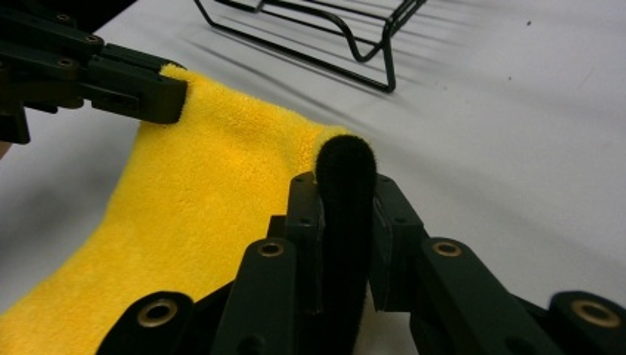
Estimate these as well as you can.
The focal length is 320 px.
Prompt: I want to know how far the cloth at pixel [214, 184] is from the black edging at pixel [344, 169].
Response: 10.2 cm

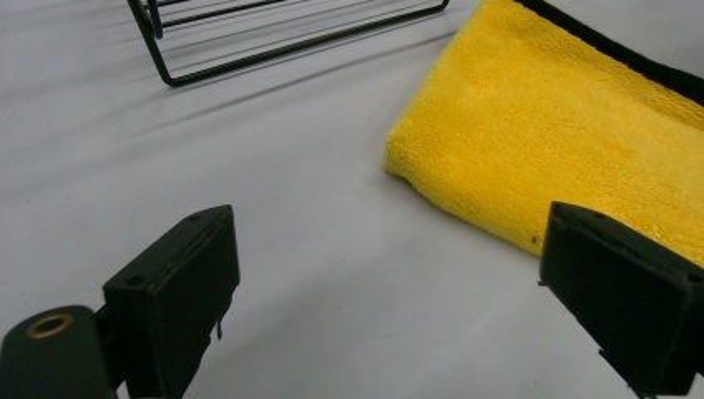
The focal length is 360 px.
Prompt: I want to know how far the spot at pixel [339, 133] is from the spot at pixel [30, 235].
Response: 13.0 cm

